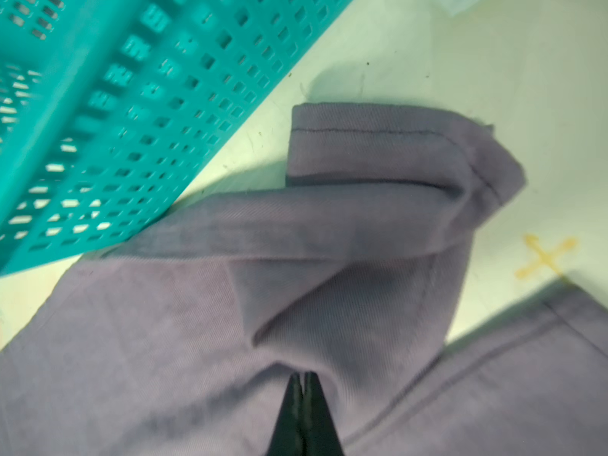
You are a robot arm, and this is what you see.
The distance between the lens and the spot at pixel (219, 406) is 169 millimetres.
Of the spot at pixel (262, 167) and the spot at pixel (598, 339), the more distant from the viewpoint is the spot at pixel (262, 167).
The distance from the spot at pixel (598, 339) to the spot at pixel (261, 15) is 187 millimetres.
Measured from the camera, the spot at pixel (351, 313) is 125 millimetres away.
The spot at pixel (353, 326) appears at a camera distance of 123 millimetres.
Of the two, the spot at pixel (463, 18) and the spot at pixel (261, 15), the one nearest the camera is the spot at pixel (261, 15).
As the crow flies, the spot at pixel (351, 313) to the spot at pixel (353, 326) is 6 millimetres.
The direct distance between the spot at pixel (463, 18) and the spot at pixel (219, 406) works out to 251 millimetres.
